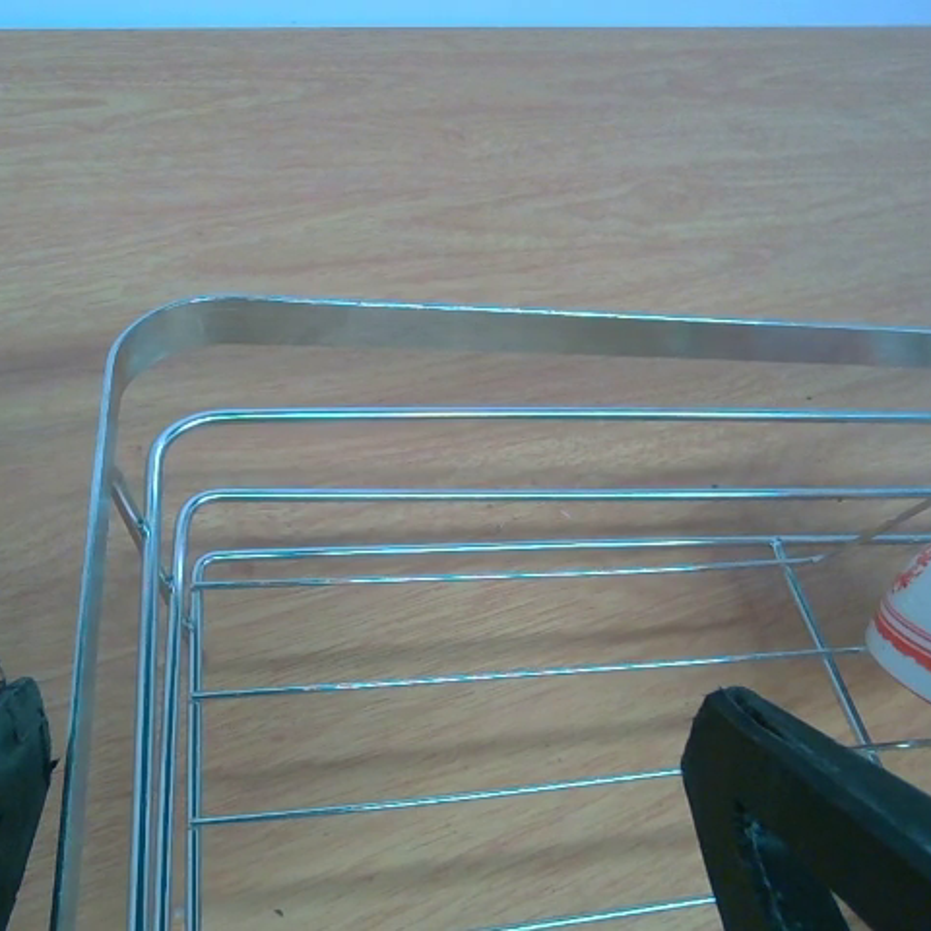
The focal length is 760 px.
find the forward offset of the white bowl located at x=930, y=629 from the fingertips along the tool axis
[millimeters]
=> Close to 93 millimeters.
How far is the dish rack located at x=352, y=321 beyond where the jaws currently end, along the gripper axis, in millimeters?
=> 88 millimeters in the pointing direction.
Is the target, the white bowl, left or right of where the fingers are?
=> Right, no doubt.
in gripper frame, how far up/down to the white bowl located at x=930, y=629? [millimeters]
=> You'd move 57 millimeters down.
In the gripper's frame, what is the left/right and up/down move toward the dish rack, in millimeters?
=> Go 4 millimeters left and 28 millimeters up.
